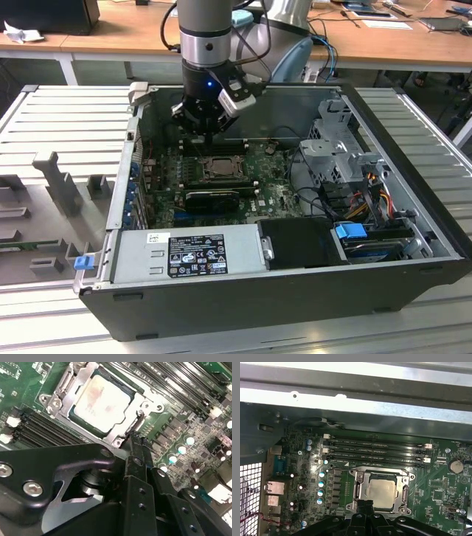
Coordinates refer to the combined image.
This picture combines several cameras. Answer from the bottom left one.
the point at <82, 423> depth: 21.1 centimetres
the cpu located at <100, 402> depth from viewpoint: 19.8 centimetres
true distance the point at <92, 467> to the cpu located at <100, 402>: 10.9 centimetres
greater camera distance (the point at <185, 421>, the point at <92, 467>): The point at <185, 421>
the point at <77, 492> observed depth: 10.7 centimetres
the point at <40, 484> z-depth: 7.3 centimetres
the point at <127, 532> camera distance: 6.6 centimetres
